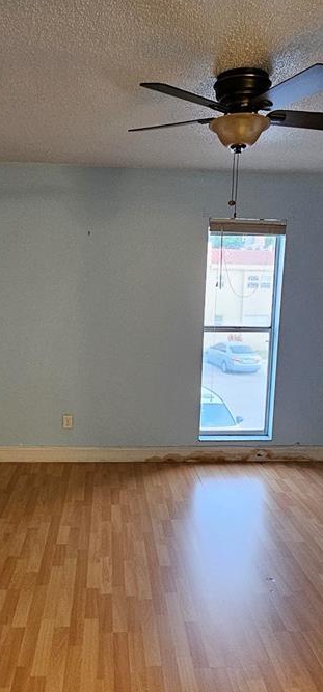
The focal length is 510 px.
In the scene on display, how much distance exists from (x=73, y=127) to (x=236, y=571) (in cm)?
265

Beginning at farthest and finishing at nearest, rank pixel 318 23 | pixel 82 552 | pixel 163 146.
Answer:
pixel 163 146 > pixel 82 552 > pixel 318 23

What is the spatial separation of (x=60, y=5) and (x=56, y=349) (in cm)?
274

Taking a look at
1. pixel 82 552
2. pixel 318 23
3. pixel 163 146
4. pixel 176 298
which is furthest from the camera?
pixel 176 298

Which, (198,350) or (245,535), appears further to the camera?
(198,350)

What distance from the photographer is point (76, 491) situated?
361cm

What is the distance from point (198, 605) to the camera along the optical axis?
2361 mm

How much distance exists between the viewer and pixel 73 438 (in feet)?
13.8

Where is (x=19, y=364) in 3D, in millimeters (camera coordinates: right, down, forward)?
(-1171, 160, 4089)

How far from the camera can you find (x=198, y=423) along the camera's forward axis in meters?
4.30

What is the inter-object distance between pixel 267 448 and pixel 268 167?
2.30m

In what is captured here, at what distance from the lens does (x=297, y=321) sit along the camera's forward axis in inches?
170

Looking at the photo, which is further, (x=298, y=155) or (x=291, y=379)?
(x=291, y=379)

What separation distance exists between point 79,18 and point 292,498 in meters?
3.16

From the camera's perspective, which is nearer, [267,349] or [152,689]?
[152,689]

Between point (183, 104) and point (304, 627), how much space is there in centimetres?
251

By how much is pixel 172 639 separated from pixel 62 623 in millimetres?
491

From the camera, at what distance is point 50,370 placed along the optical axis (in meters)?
4.12

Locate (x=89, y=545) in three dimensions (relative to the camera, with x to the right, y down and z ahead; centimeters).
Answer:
(-42, 116, 287)

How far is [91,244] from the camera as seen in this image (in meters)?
4.04

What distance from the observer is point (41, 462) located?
4165 mm

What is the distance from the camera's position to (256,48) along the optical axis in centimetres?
196

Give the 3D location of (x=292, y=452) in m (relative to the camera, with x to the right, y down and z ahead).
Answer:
(1.13, 0.94, 4.44)
